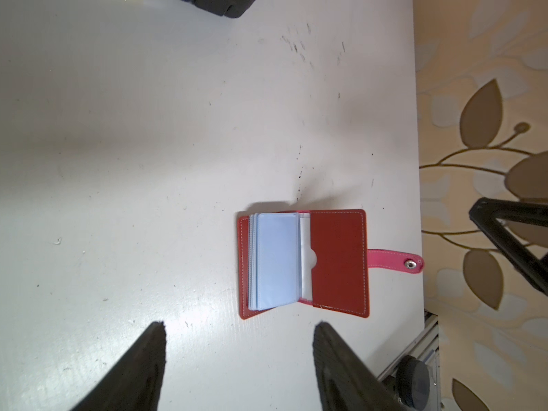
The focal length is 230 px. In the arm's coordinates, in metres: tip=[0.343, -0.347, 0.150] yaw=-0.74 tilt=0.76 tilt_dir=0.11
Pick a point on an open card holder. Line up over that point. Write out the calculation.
Open card holder: pixel (303, 264)
Spot straight below the gripper: (165, 275)
Gap right in the picture: about 0.154 m
Gap up in the picture: about -0.002 m
Picture right, in the arm's axes = (cos(yaw), sin(yaw)) = (cos(-0.74), sin(-0.74)) = (0.738, -0.674)
Picture up, in the arm's axes = (-sin(yaw), cos(yaw)) = (0.674, 0.738)
Move = gap right * picture right + gap up * picture up = 0.154 * (0.738, -0.674) + (-0.002) * (0.674, 0.738) = (0.112, -0.105) m
Goal = tip + move = (0.343, -0.347) + (0.112, -0.105) = (0.455, -0.452) m
Length of the move = sqrt(0.112^2 + (-0.105)^2) = 0.154 m
Lined up to begin with (within 0.02 m)? 0.154 >= 0.02, so no
